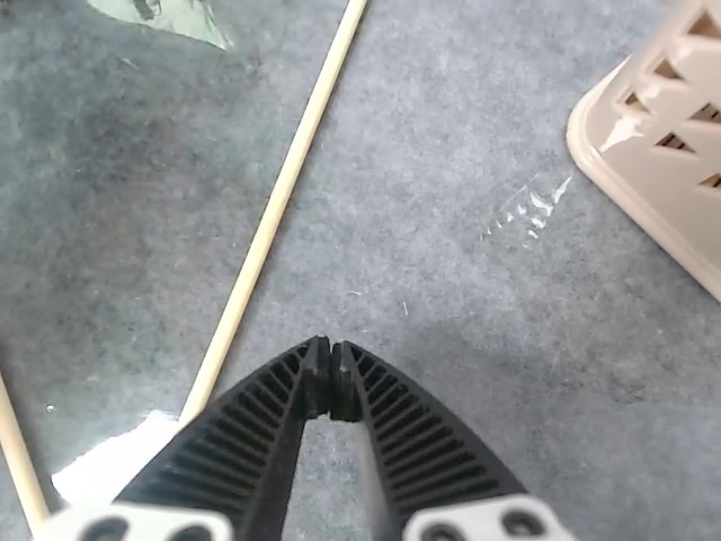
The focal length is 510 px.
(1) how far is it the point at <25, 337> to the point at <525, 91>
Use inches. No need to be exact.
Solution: 7in.
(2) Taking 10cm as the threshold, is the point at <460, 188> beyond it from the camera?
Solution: Yes.
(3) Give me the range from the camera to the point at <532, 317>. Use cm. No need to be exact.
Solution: 17cm.
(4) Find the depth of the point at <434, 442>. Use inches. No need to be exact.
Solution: 4in.
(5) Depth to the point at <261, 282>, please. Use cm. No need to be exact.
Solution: 17cm.
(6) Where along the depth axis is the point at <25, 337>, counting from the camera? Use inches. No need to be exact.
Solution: 6in.
